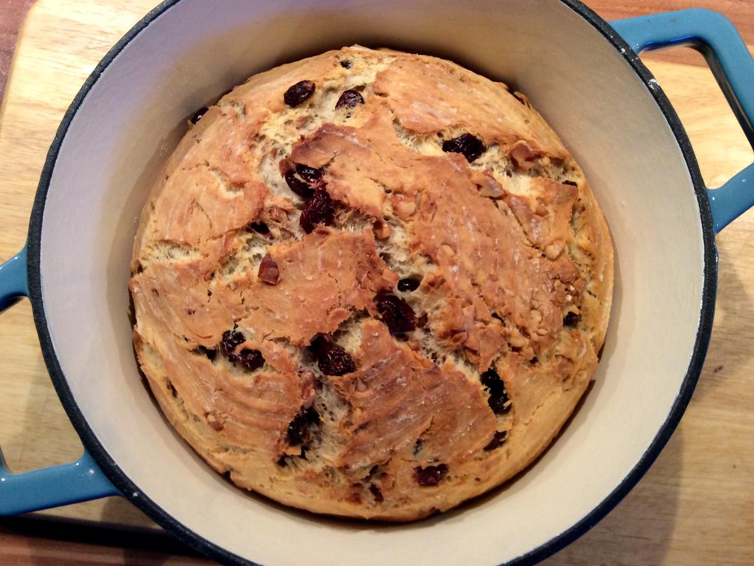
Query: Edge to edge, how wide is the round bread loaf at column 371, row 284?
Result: approx. 21.0 centimeters
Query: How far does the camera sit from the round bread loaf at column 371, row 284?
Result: approx. 36.9 centimeters
